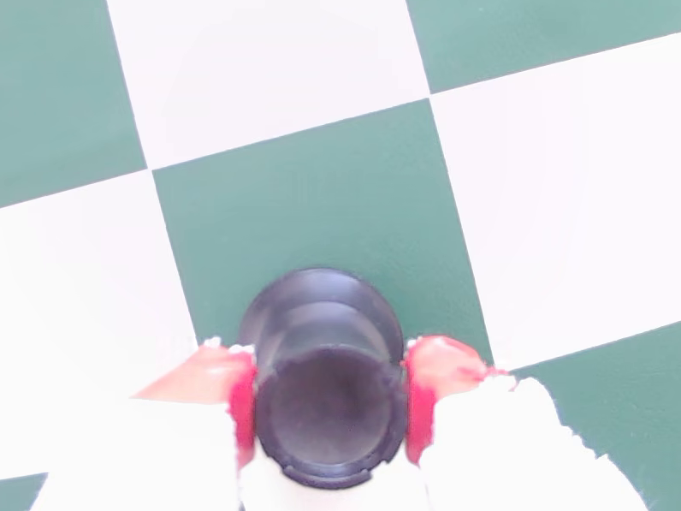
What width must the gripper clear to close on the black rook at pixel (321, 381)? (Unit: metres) ~0.016 metres.
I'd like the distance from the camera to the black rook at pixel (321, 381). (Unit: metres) ~0.110 metres.
